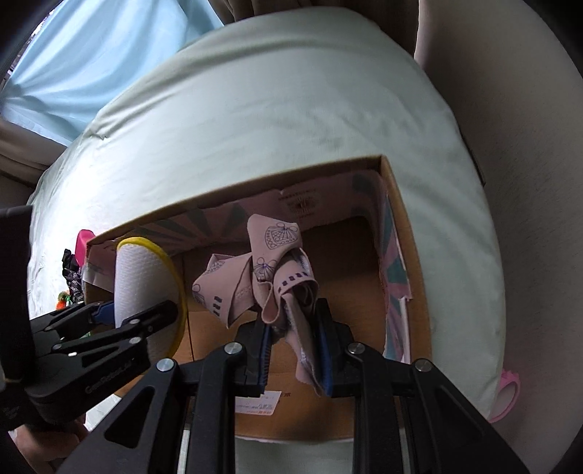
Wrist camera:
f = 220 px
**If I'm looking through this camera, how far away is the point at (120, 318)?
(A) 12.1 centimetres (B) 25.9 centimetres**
(A) 12.1 centimetres

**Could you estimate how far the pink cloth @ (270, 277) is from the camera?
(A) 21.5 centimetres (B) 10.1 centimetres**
(B) 10.1 centimetres

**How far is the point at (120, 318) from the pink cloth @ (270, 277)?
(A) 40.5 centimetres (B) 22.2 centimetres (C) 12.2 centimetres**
(C) 12.2 centimetres

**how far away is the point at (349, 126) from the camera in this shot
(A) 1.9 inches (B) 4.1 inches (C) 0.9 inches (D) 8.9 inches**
(D) 8.9 inches

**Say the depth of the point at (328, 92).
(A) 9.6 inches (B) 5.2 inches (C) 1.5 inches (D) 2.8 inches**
(A) 9.6 inches

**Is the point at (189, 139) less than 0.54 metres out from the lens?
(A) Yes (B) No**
(A) Yes

